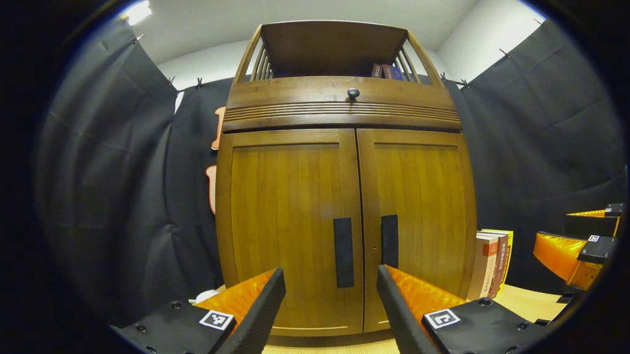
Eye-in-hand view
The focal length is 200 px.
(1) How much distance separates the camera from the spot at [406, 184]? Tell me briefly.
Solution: The spot at [406, 184] sits about 37.4 centimetres away.
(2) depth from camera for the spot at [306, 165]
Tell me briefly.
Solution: I'd estimate 38.5 centimetres.
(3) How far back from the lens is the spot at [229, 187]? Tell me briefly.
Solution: The camera is 36.8 centimetres from the spot at [229, 187].
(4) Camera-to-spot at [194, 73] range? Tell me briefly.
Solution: I'd say 123.9 centimetres.
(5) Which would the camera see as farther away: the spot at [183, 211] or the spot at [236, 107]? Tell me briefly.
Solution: The spot at [183, 211] is deeper.
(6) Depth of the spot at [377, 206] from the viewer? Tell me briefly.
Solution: The depth is 36.8 centimetres.
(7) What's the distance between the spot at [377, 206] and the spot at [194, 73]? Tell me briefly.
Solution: I get 181.6 centimetres.
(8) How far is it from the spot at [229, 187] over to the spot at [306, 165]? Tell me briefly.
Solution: ~16.4 centimetres
